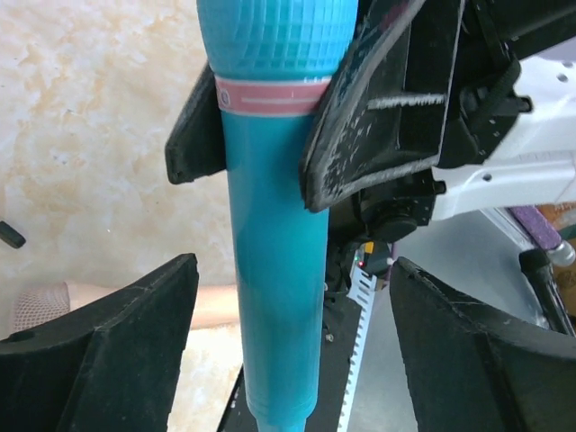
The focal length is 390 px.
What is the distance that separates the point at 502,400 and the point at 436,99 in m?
0.103

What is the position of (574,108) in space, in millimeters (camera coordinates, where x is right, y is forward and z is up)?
(194, 260, 73)

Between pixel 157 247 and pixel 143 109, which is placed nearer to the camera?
pixel 157 247

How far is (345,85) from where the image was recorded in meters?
0.103

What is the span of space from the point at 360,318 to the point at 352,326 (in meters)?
0.019

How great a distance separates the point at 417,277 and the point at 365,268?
38.3cm

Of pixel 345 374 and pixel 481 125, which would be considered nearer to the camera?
pixel 481 125

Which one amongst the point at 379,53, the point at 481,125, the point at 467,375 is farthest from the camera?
the point at 481,125

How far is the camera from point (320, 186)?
0.098 metres

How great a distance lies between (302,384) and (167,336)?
2.72 inches

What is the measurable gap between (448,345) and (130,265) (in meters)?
0.293

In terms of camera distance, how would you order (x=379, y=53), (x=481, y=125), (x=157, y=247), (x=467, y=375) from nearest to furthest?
(x=467, y=375) < (x=379, y=53) < (x=481, y=125) < (x=157, y=247)

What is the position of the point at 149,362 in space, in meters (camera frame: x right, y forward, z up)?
(-0.036, 0.101, -0.038)

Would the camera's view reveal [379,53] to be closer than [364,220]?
Yes

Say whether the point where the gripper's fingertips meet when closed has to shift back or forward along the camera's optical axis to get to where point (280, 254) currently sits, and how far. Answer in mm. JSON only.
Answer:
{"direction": "back", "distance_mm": 23}

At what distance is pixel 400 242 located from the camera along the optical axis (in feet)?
1.829

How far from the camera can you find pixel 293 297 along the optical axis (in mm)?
136

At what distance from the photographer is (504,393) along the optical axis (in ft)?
0.223

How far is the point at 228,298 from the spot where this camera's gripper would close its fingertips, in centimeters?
20.7

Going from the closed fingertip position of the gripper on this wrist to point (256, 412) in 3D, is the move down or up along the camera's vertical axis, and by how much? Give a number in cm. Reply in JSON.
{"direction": "down", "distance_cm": 6.6}

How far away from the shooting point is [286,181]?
114mm

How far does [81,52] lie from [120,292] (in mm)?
359

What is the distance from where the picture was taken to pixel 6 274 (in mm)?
276

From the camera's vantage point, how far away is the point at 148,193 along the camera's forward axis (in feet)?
1.187

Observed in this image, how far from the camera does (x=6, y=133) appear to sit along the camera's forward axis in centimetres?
30.9

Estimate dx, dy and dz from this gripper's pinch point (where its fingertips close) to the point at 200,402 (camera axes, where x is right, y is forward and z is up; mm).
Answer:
(-73, 172, -135)

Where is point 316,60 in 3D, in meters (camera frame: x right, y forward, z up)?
(0.007, 0.100, 0.040)
